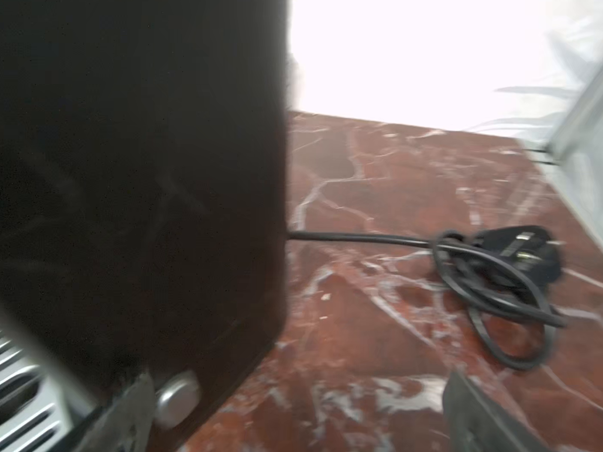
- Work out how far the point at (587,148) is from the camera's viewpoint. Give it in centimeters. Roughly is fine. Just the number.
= 40
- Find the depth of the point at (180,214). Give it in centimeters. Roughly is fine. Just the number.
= 8
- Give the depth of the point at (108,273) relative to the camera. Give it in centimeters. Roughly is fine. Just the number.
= 8
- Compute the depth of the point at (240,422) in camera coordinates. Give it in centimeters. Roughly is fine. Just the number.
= 16
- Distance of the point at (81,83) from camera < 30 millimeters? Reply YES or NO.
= NO
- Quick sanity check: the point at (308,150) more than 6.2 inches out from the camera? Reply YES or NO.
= YES
